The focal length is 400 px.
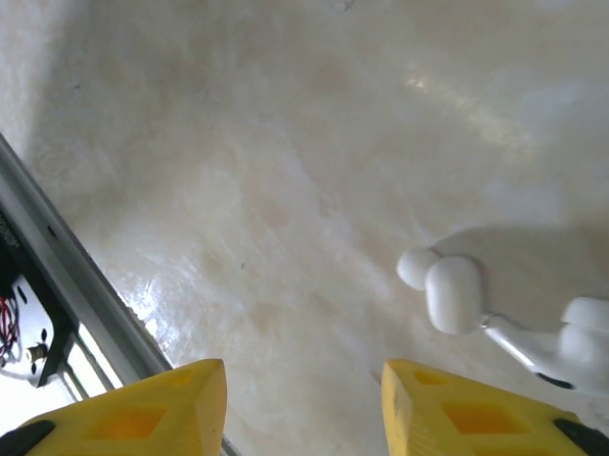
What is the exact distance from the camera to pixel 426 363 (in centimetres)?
12.5

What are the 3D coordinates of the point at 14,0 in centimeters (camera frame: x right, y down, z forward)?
(-18.1, -14.2, 24.7)

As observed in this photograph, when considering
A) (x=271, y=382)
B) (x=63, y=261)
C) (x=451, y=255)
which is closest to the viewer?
(x=451, y=255)

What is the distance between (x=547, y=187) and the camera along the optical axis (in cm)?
10.2

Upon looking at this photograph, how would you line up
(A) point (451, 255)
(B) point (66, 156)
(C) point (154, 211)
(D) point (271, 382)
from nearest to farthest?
(A) point (451, 255) → (D) point (271, 382) → (C) point (154, 211) → (B) point (66, 156)

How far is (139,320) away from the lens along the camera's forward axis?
0.210 metres

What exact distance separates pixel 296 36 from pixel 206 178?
0.068 meters

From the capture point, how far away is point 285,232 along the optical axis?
0.493ft

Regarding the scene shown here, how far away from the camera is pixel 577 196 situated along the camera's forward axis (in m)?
0.099

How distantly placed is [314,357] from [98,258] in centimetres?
14.5

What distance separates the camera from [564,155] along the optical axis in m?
0.099

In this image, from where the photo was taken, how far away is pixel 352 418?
0.470ft

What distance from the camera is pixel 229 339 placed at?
0.570 ft

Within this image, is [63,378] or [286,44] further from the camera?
[63,378]

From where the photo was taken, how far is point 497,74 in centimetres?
10.6

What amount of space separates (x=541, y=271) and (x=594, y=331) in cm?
1.8

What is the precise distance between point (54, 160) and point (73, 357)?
0.415 feet

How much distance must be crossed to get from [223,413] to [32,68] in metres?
0.257

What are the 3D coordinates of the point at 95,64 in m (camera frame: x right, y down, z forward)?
(-0.109, -0.085, 0.206)

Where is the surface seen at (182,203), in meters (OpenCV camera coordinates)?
(-0.055, -0.011, 0.181)

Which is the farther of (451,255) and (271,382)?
(271,382)

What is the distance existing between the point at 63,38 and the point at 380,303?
8.81 inches

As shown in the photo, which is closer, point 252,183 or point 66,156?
point 252,183
